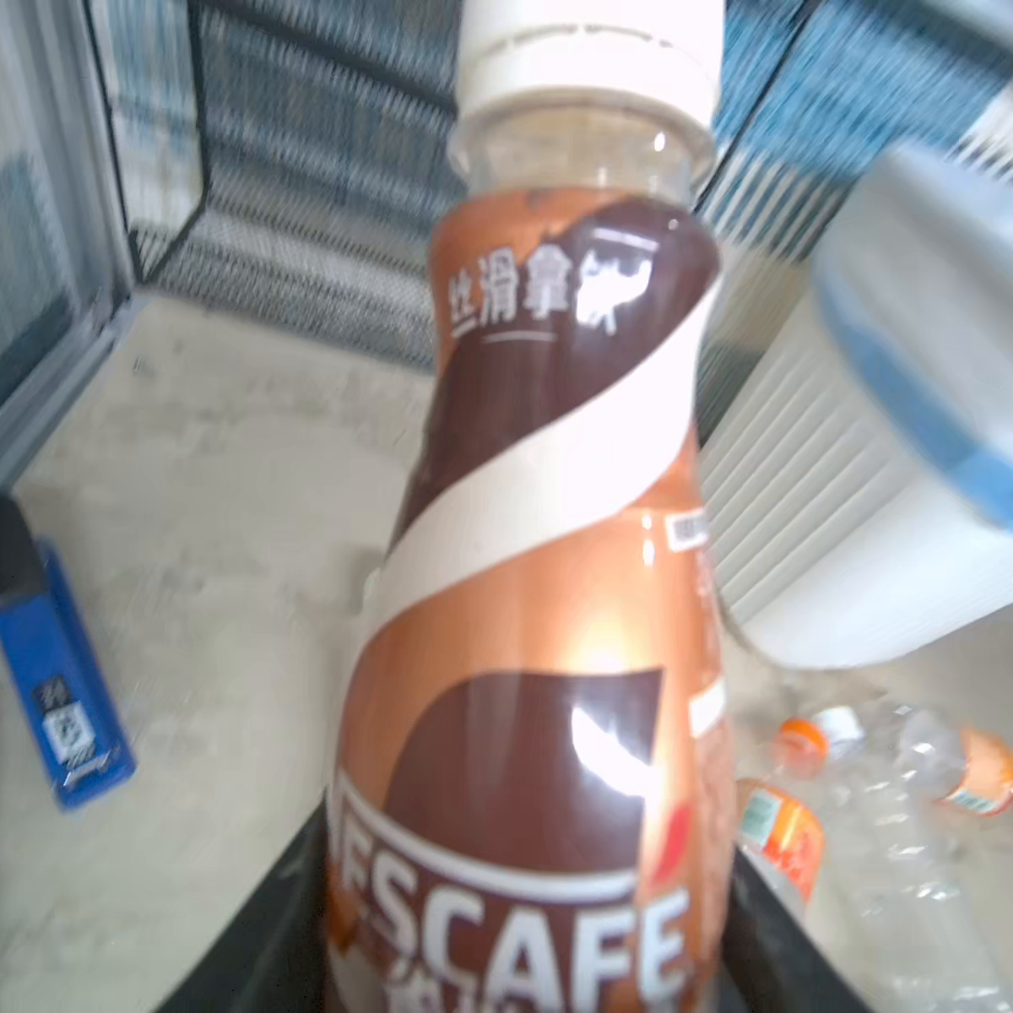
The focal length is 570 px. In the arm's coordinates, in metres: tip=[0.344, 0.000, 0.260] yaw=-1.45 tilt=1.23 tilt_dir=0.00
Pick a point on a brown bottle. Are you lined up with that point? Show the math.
Brown bottle: pixel (532, 799)
Going straight down, the gripper lands at: (503, 817)
Offset right in the image ≈ -0.009 m (as if seen from straight overhead; perspective puts the point's pixel right of the landing spot)
Offset up in the image ≈ -0.009 m (as if seen from straight overhead; perspective puts the point's pixel above the landing spot)
Image right, in the arm's axes = (cos(yaw), sin(yaw)) = (cos(-1.45), sin(-1.45)) = (0.121, -0.993)
Image up, in the arm's axes = (-sin(yaw), cos(yaw)) = (0.993, 0.121)
Move = offset right × image right + offset up × image up = -0.009 × (0.121, -0.993) + (-0.009) × (0.993, 0.121) = (-0.010, 0.008) m
Goal = tip + move = (0.344, 0.000) + (-0.010, 0.008) = (0.334, 0.008) m
Distance to move = √((-0.010)² + 0.008²) = 0.013 m
Lined up (within 0.02 m)? 0.013 < 0.02, so yes
